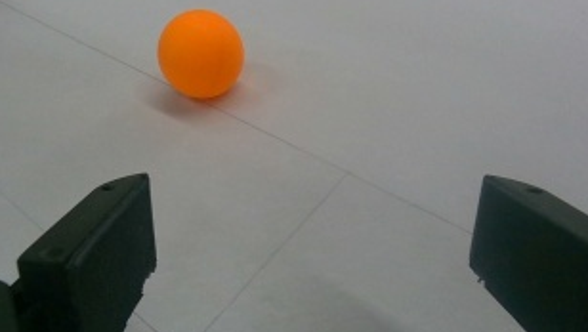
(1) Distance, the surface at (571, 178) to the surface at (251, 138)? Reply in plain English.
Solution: I'd say 13.3 cm.
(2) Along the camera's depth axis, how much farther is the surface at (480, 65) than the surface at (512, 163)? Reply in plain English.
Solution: 5.2 cm, approximately.
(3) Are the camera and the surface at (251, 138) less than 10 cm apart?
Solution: No.
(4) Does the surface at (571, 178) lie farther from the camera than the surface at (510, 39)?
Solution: No.
